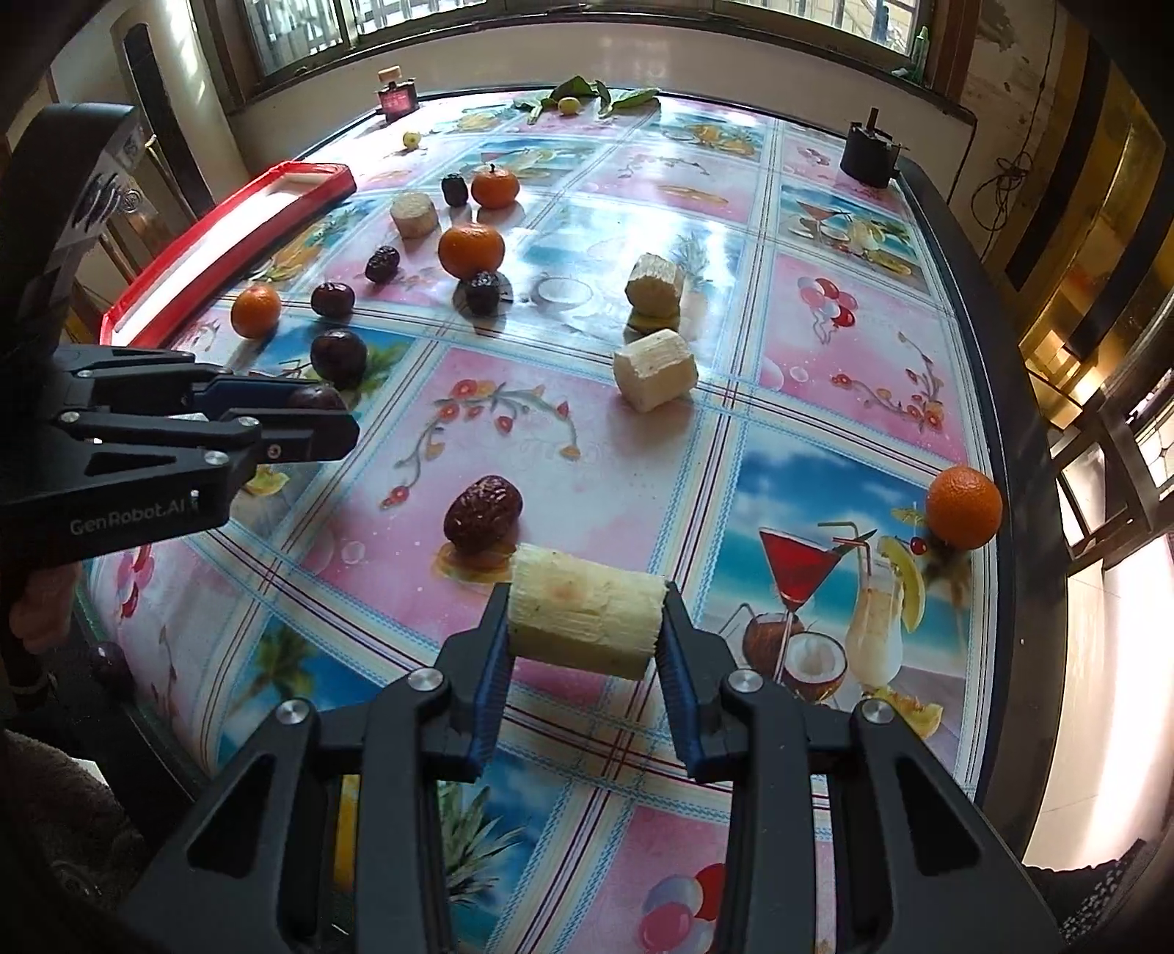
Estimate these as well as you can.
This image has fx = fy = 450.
Q: Is it correct to say that the pale fruit chunk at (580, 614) sits farther from the camera than the orange at (470, 246)?
A: No.
Q: Suppose both were swapped for identical balls at the same spots. Which ball would appear tinier, the pale fruit chunk or the orange at (470, 246)?
A: The orange.
